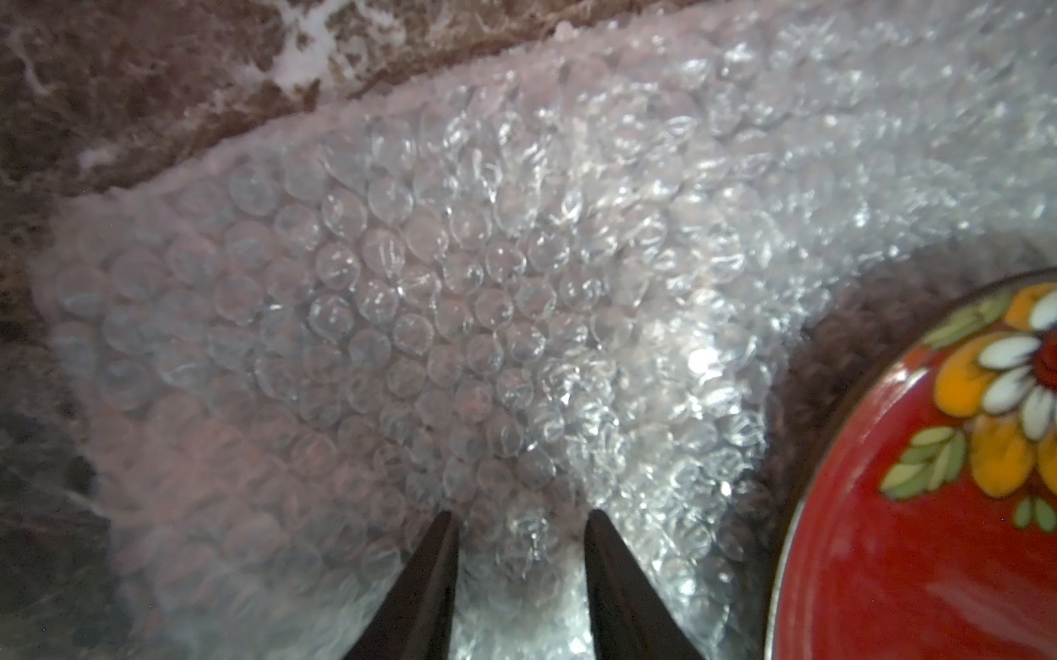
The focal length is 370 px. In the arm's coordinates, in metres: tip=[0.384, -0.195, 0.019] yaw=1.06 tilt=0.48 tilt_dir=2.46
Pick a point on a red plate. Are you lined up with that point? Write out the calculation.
Red plate: at (919, 562)
Spot straight below the gripper: (519, 521)
Offset right in the image: about 0.112 m
Offset up in the image: about -0.013 m
Image right, in the arm's axes = (cos(yaw), sin(yaw)) = (cos(1.06), sin(1.06)) = (0.489, 0.872)
Image up, in the arm's axes = (-sin(yaw), cos(yaw)) = (-0.872, 0.489)
Move = offset right * image right + offset up * image up = 0.112 * (0.489, 0.872) + (-0.013) * (-0.872, 0.489) = (0.066, 0.091) m
Goal = tip + move = (0.384, -0.195) + (0.066, 0.091) = (0.450, -0.104) m
Length of the move = sqrt(0.066^2 + 0.091^2) = 0.112 m
Lined up (within 0.02 m)? 0.112 >= 0.02, so no
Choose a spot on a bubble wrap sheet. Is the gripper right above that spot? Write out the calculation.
Bubble wrap sheet: at (475, 294)
Spot straight below the gripper: (519, 521)
Offset right in the image: about -0.011 m
Offset up in the image: about 0.057 m
Image right, in the arm's axes = (cos(yaw), sin(yaw)) = (cos(1.06), sin(1.06)) = (0.489, 0.872)
Image up, in the arm's axes = (-sin(yaw), cos(yaw)) = (-0.872, 0.489)
Move = offset right * image right + offset up * image up = -0.011 * (0.489, 0.872) + 0.057 * (-0.872, 0.489) = (-0.055, 0.018) m
Goal = tip + move = (0.384, -0.195) + (-0.055, 0.018) = (0.329, -0.177) m
Length of the move = sqrt((-0.055)^2 + 0.018^2) = 0.058 m
Lined up (within 0.02 m)? 0.058 >= 0.02, so no
